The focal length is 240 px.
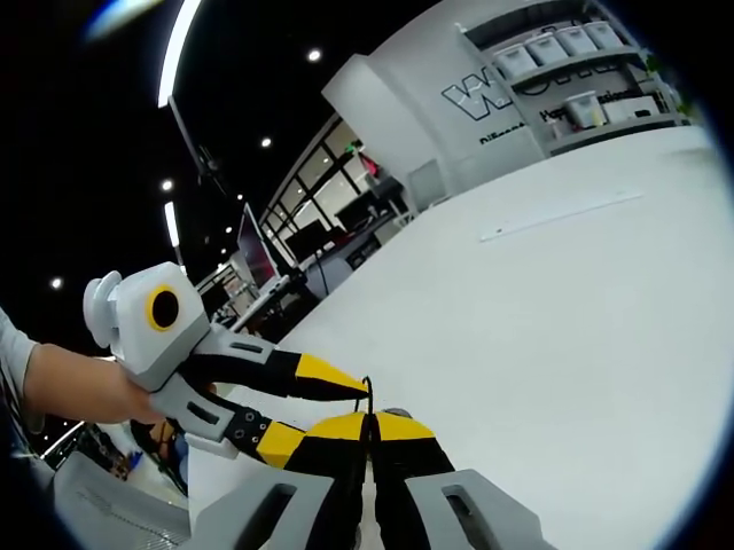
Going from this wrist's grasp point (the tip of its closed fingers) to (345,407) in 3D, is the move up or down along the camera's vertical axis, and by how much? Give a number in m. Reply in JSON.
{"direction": "down", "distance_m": 0.047}

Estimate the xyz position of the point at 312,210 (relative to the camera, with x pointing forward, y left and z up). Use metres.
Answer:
(4.390, 1.088, 1.584)

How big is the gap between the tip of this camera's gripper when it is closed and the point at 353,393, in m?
0.021

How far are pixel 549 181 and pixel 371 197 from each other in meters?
2.745

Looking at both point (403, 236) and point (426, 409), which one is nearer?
point (426, 409)

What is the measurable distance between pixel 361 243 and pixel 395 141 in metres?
1.114

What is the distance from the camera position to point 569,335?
12.3 centimetres

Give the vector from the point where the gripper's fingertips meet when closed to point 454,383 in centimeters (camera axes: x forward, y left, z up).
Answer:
(3.7, -5.9, -0.5)

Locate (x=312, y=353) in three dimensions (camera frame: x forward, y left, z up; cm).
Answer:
(38.1, 9.3, -9.9)

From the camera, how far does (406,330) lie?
27.2 cm

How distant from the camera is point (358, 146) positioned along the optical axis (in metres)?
3.222

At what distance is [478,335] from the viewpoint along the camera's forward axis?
0.190 metres

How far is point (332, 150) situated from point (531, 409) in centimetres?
416.7

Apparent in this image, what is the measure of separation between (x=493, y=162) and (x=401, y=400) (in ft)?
3.526

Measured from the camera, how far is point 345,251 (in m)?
2.142

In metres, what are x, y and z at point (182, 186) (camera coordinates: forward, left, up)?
(2.181, 2.354, 1.349)

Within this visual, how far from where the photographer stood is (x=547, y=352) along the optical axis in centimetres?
12.7

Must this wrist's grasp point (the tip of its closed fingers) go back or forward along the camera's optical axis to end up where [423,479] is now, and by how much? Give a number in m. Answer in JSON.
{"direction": "back", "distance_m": 0.075}

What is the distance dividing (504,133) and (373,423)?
260.0cm

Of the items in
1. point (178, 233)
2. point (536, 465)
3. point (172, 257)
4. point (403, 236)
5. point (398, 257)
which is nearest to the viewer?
point (536, 465)

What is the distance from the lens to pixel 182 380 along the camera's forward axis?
0.114 meters

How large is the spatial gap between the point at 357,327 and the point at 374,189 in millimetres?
2411

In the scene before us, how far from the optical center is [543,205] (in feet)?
1.054

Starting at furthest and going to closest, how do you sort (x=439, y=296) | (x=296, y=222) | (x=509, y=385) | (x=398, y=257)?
(x=296, y=222) → (x=398, y=257) → (x=439, y=296) → (x=509, y=385)

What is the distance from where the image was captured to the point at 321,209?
430.3 cm

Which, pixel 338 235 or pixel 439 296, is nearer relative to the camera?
pixel 439 296

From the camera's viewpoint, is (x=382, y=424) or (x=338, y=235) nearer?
(x=382, y=424)
